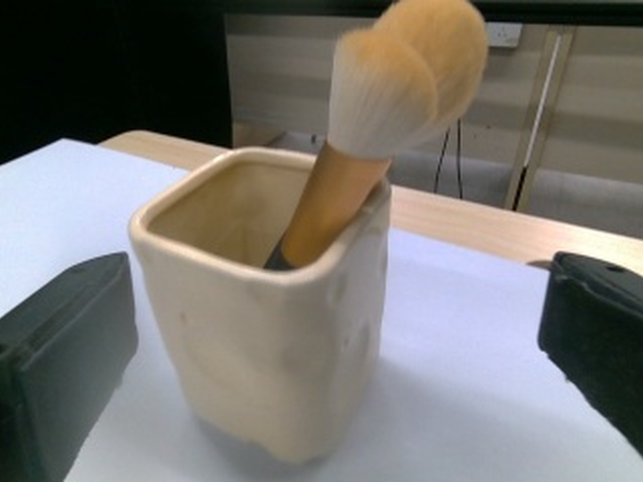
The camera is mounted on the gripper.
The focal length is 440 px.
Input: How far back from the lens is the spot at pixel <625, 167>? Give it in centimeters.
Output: 124.8 centimeters
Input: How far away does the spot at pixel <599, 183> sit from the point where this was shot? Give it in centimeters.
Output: 148.6 centimeters
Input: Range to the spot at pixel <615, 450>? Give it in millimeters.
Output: 193 millimeters
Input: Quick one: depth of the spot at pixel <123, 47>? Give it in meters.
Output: 1.297 meters
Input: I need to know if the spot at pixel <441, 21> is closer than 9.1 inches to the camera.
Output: yes
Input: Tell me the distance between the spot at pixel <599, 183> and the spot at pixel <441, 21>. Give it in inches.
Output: 63.8 inches
